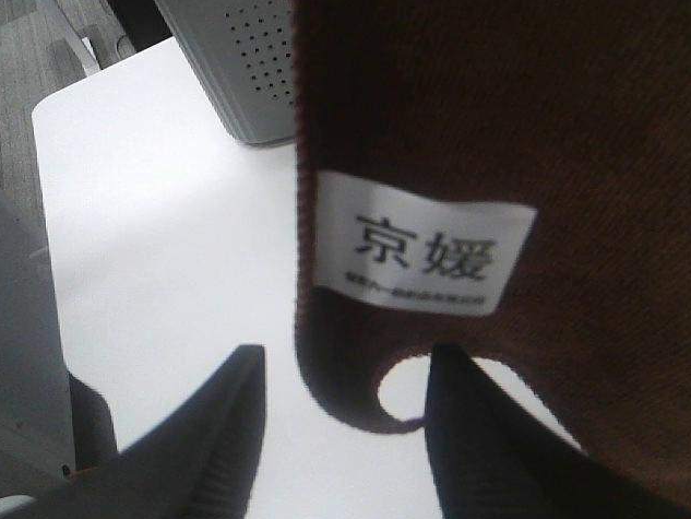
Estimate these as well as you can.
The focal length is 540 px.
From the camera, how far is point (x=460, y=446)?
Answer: 95 mm
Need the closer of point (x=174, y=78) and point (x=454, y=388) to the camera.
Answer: point (x=454, y=388)
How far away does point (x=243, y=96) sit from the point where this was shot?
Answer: 351 mm
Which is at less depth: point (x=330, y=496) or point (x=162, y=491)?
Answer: point (x=162, y=491)
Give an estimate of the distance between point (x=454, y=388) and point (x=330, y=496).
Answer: 192 mm
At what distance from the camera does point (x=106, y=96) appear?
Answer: 420 mm
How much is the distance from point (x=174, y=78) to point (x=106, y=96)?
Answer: 55 mm
